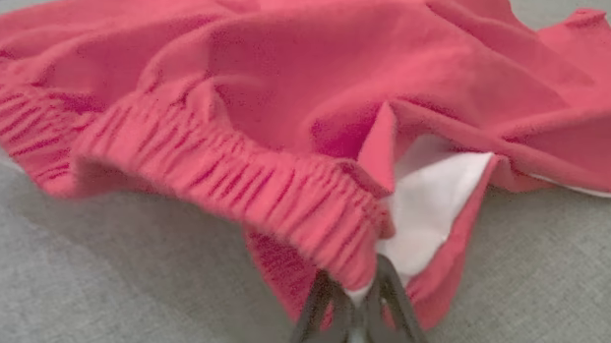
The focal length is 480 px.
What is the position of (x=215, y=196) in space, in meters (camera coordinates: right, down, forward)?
(-0.019, 0.005, 0.105)

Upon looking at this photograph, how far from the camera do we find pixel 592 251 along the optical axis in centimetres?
16.6

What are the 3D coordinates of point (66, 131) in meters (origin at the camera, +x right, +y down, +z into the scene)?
(-0.068, -0.011, 0.145)

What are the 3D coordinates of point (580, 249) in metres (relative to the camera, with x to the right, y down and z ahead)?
(0.102, 0.028, 0.167)

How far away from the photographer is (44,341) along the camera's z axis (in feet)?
0.428

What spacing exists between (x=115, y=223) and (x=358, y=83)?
9.2 centimetres

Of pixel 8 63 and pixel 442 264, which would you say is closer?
pixel 442 264

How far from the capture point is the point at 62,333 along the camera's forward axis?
0.132m

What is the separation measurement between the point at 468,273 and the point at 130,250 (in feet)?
0.359

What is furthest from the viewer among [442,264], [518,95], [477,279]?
[518,95]

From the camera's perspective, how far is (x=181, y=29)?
17.7cm

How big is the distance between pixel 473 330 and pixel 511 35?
0.139 metres

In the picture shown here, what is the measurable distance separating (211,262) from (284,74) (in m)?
0.064

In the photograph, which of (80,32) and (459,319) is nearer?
(459,319)

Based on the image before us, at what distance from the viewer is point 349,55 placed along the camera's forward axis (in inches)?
6.48

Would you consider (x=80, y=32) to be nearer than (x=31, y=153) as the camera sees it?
No

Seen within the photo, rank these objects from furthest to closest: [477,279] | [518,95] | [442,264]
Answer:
[518,95] → [477,279] → [442,264]

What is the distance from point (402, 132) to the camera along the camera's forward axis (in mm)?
145

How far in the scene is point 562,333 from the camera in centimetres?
14.3

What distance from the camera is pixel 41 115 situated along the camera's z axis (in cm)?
14.5

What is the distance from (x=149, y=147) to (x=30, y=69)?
0.233ft

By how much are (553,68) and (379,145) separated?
149 millimetres

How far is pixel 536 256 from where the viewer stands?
162mm
